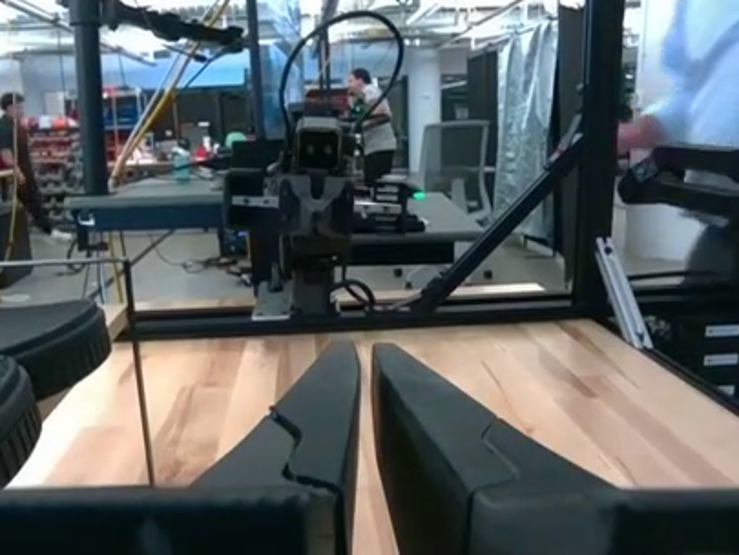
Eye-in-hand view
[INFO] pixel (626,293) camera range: 73.5 cm.
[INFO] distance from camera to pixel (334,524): 3.6 cm.
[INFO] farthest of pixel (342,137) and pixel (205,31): Pixel (205,31).
